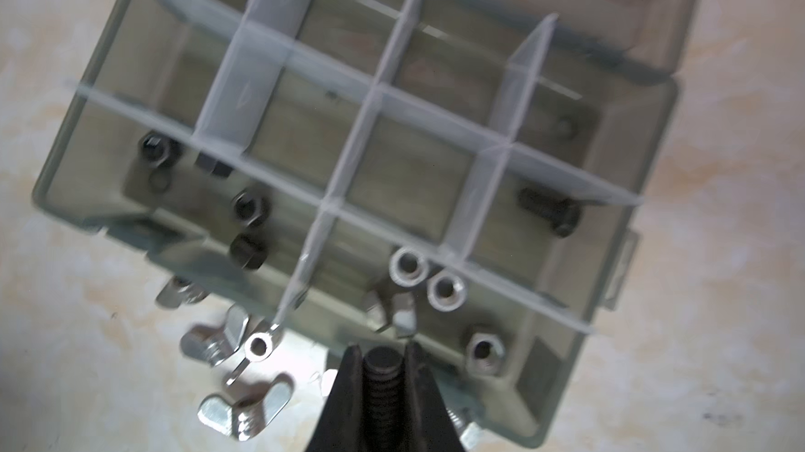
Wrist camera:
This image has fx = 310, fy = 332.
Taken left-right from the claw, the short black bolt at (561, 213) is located 104 mm right.
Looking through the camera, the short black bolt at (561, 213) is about 186 mm away.
